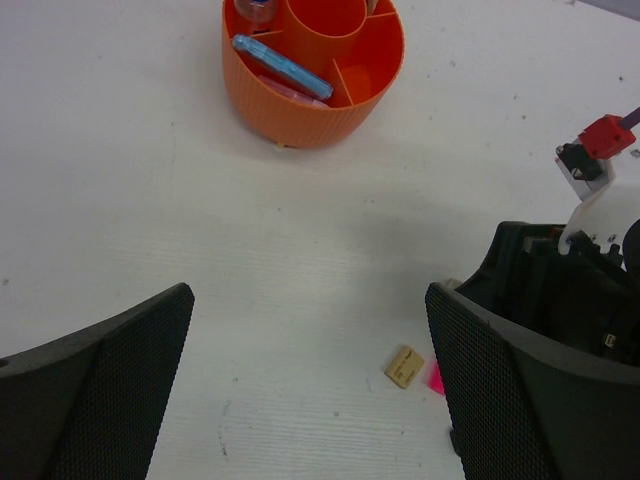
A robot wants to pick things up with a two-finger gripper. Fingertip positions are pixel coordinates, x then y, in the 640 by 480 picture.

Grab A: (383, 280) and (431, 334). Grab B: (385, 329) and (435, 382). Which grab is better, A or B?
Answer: B

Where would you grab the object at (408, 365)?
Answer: [[385, 350], [420, 382]]

